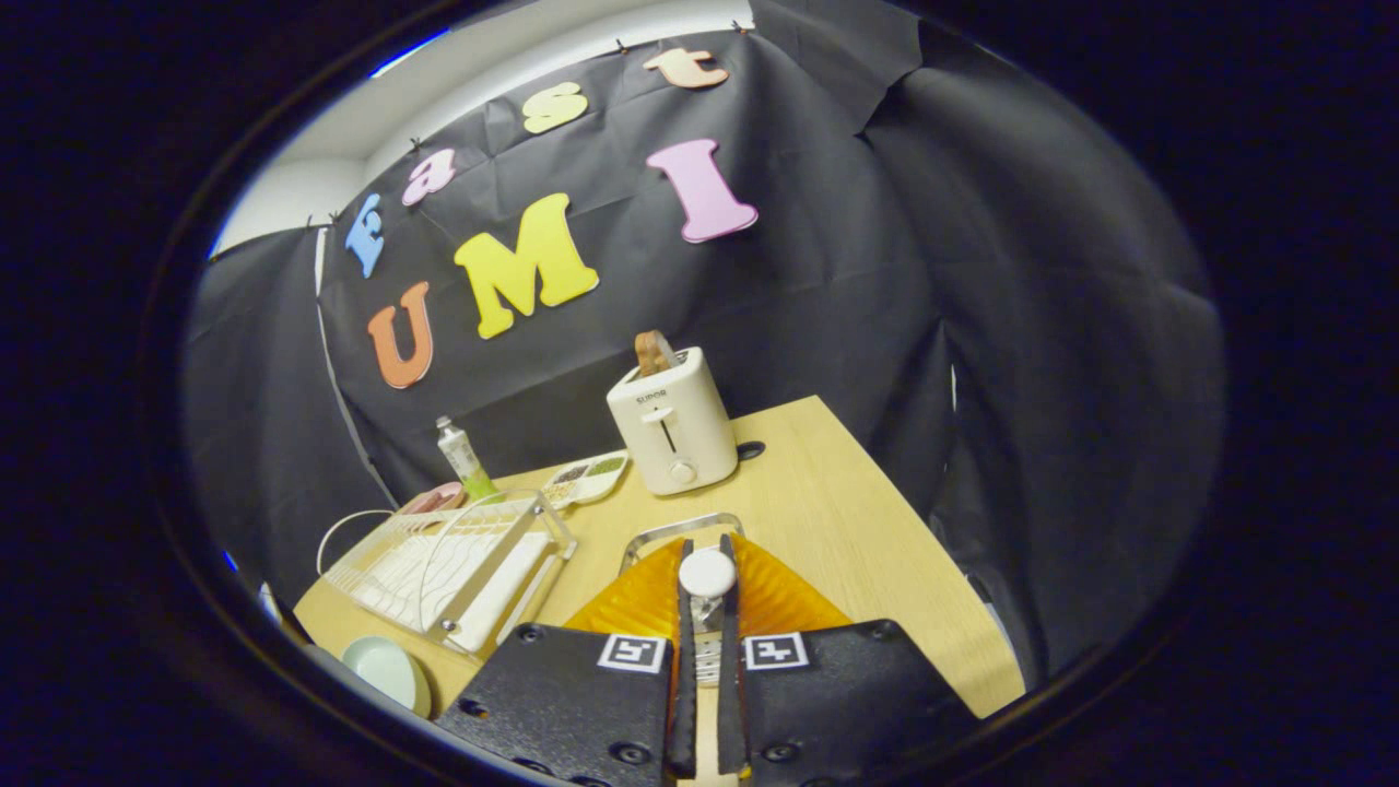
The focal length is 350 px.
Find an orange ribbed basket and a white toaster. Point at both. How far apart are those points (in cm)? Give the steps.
Orange ribbed basket: pixel (645, 603), depth ≈ 9.2 cm
White toaster: pixel (672, 424), depth ≈ 38.8 cm
Offset across the image ≈ 5.0 cm
Depth offset = 38.8 − 9.2 = 29.6 cm
Distance = √(offset across the image² + depth offset²) = √(5.0² + 29.6²) = 30.0 cm
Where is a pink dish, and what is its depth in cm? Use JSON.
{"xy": [432, 501], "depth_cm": 58.0}
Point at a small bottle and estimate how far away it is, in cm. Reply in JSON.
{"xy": [462, 456], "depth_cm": 52.5}
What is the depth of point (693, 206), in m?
0.613
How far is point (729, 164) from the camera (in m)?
0.576
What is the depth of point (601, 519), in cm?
41.5
